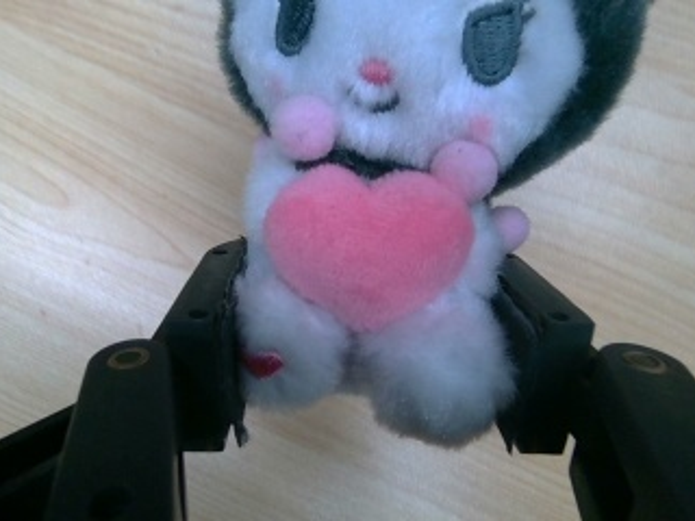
Q: Compare the spot at pixel [476, 146] with the spot at pixel [18, 341]: which one is closer to the camera?
A: spot at pixel [476, 146]
Q: Compare the spot at pixel [194, 211] with the spot at pixel [326, 281]: which one is closer to the camera?
A: spot at pixel [326, 281]
Q: Compare the spot at pixel [24, 44] with the spot at pixel [474, 40]: which one is closer to the camera?
A: spot at pixel [474, 40]
Q: Distance of the fuzzy plush doll seen at [392, 218] from the lens in cm? Just the number.
A: 7.2
Q: I want to know how far the spot at pixel [448, 159] is from the camera. Measure in cm. Just the number.
A: 7.4
